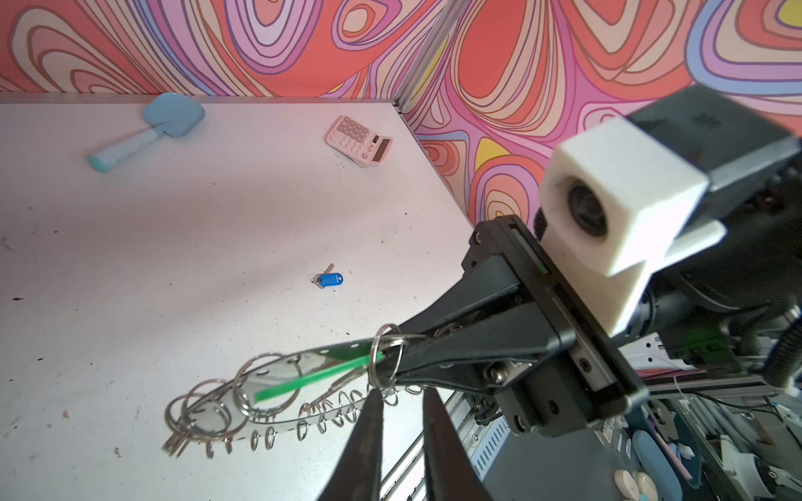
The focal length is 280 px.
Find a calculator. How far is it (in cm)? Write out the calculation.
Position in the image: (366, 147)
Edges: (329, 129), (386, 157)
Size in pixels = √((386 - 329)² + (157 - 129)²) = 64 px
Real size ≈ 15.1 cm
Distance from the camera = focal length · real size / size in pixels = 280 · 15.1 / 64 = 66.1 cm
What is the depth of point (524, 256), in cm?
14.6
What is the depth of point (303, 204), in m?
0.564
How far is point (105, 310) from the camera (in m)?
0.350
